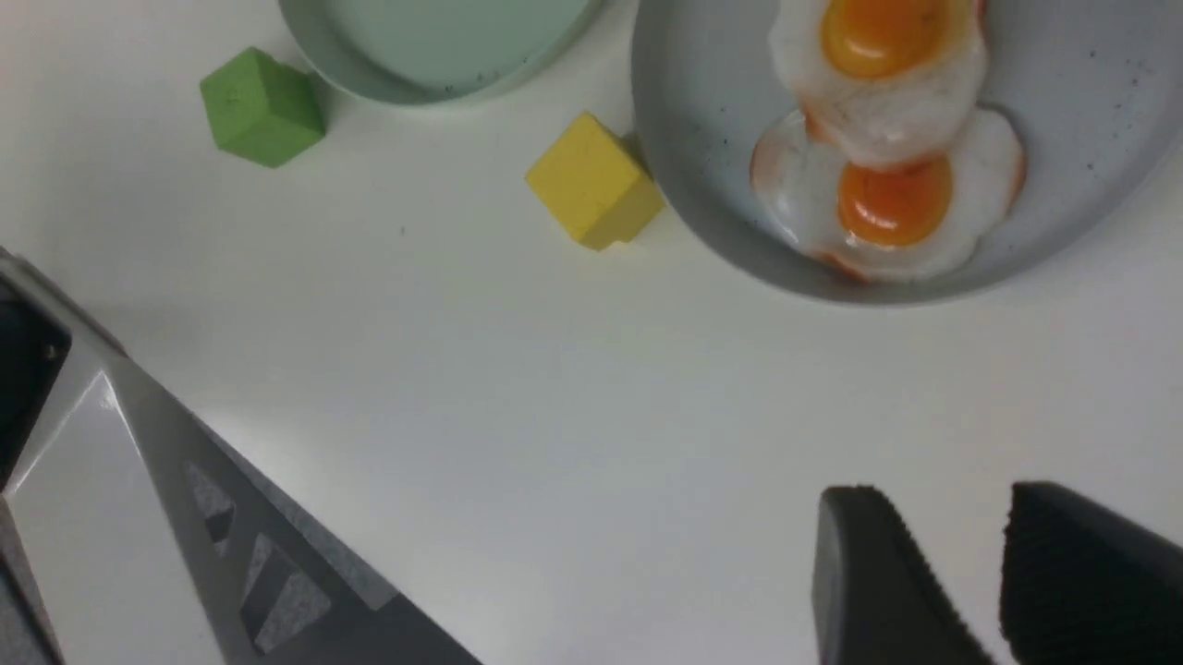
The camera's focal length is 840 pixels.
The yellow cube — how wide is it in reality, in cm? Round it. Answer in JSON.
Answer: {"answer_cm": 5}
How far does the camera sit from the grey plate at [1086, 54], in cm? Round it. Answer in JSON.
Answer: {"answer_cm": 28}
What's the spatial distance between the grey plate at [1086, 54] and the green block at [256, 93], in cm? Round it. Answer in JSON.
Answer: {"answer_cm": 33}
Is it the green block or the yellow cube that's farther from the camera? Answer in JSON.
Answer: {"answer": "green block"}
